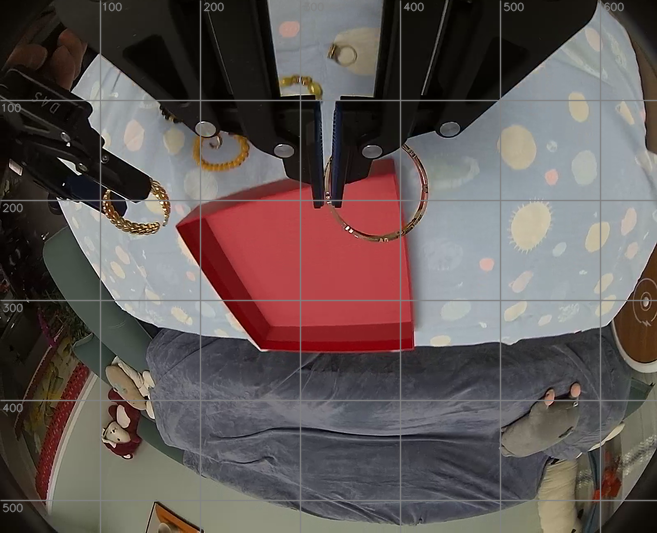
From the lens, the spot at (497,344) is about 27.7 inches away.
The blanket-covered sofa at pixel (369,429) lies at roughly 33.5 inches from the camera.
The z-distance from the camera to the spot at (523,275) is 10.1 inches.
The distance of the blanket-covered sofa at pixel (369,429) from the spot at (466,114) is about 41.9 inches.
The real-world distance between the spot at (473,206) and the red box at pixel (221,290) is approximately 12.7 inches.
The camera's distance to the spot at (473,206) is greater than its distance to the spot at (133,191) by 4.4 inches.
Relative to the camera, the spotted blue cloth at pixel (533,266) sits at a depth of 9.7 inches.
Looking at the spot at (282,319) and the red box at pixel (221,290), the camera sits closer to the red box at pixel (221,290).
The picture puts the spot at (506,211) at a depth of 8.5 inches.
